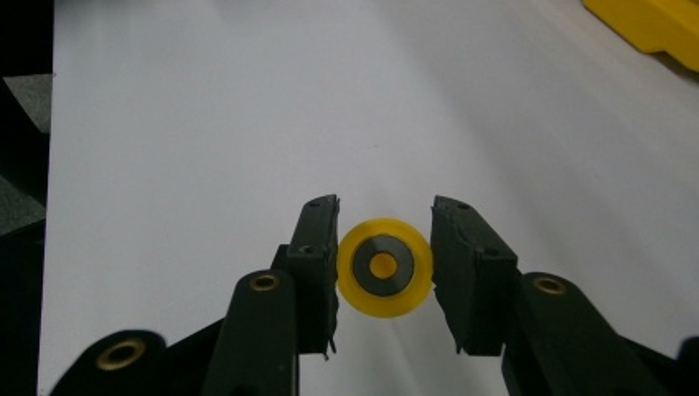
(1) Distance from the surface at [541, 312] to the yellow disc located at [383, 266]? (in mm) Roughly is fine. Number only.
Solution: 37
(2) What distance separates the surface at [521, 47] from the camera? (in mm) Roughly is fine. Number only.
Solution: 207
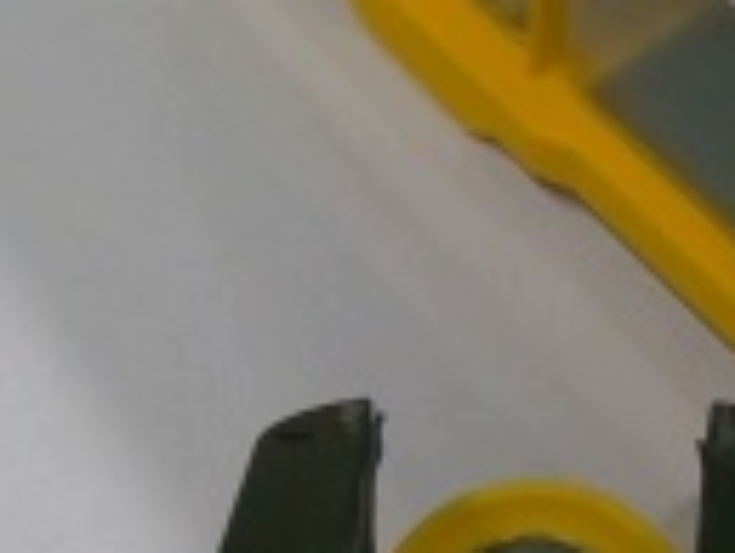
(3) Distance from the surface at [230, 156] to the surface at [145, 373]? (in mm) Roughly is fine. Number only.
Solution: 64
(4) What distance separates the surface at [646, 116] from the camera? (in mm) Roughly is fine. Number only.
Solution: 267
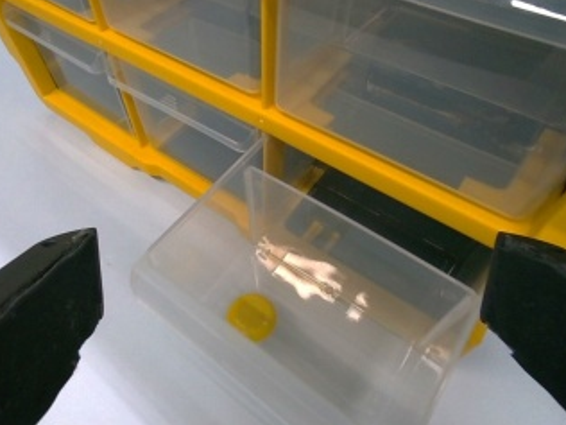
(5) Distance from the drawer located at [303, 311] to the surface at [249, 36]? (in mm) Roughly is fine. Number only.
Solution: 163
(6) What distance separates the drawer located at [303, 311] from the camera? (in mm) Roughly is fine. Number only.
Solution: 248
